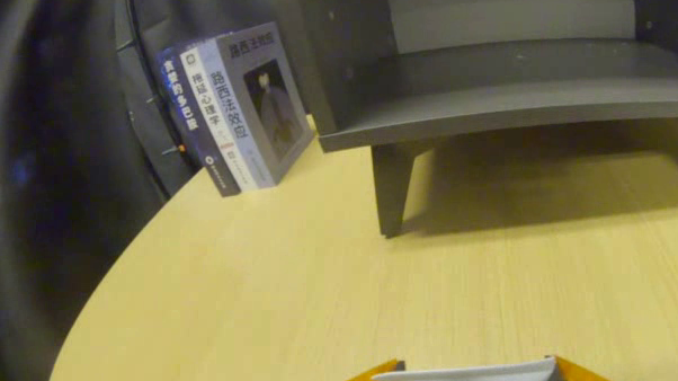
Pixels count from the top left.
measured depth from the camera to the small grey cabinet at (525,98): 23.2 centimeters
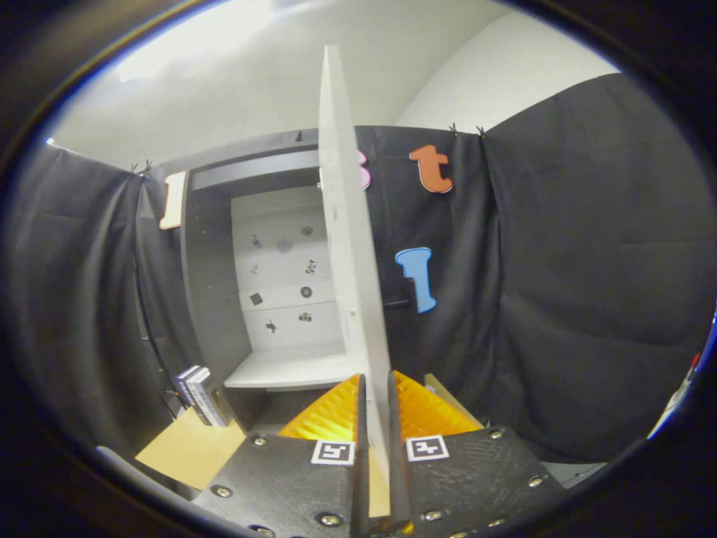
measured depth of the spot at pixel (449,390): 96.8 centimeters
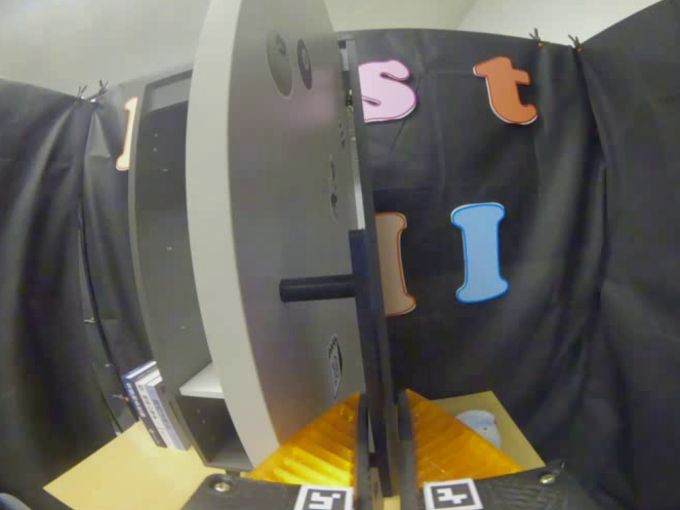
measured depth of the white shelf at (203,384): 51.9 centimeters
